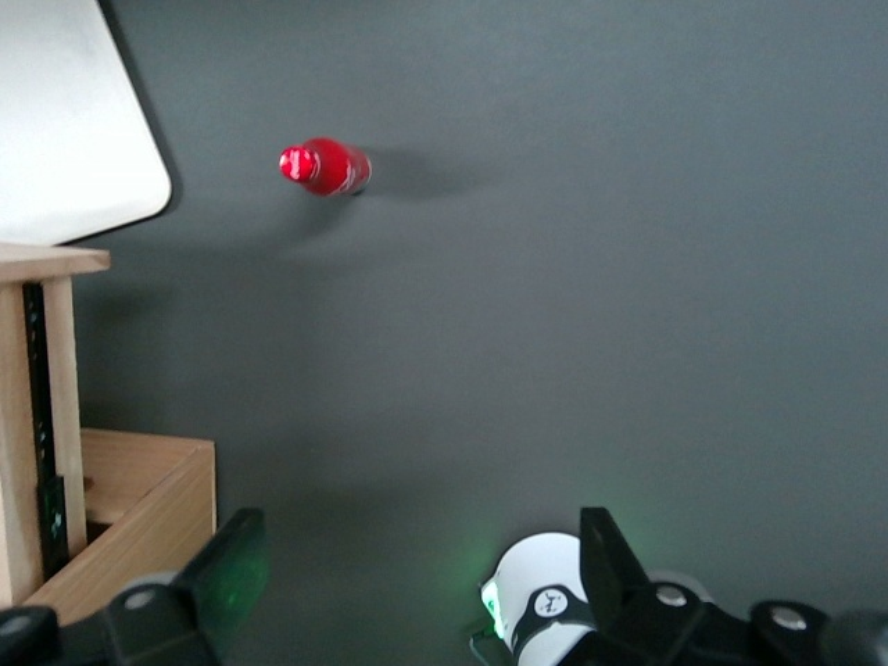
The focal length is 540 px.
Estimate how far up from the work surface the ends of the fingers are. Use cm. 48.3cm
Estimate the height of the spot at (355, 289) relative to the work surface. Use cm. 0.0cm
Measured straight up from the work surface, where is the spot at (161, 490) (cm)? 10.4cm
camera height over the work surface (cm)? 62.0cm
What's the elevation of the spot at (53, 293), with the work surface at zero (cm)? 21.9cm
